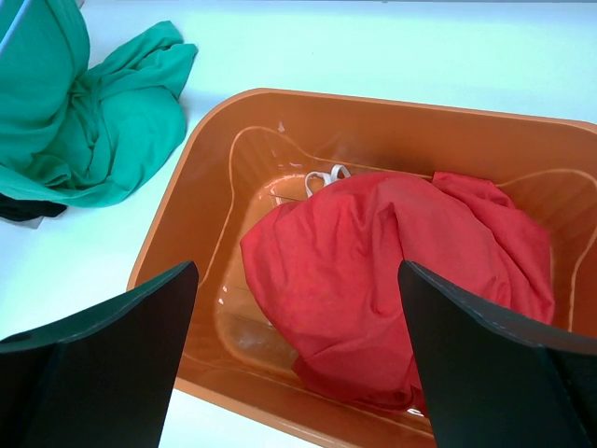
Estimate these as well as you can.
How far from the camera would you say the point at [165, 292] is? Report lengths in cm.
11.6 centimetres.
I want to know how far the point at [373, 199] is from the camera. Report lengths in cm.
30.7 centimetres.
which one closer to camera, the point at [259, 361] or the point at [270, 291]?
The point at [270, 291].
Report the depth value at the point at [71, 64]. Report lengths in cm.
49.7 centimetres.
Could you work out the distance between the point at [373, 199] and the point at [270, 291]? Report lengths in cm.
13.0 centimetres.
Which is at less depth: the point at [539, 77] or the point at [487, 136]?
The point at [487, 136].
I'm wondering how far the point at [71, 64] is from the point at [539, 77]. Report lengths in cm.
64.0 centimetres.
